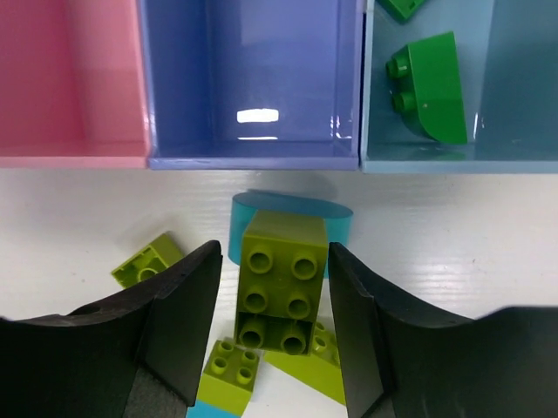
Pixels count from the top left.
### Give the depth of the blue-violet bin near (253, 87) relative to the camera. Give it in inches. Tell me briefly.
Approximately 7.2 inches.

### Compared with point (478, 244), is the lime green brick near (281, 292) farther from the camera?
No

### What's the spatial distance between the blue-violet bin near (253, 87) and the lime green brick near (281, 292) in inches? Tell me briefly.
approx 4.4 inches

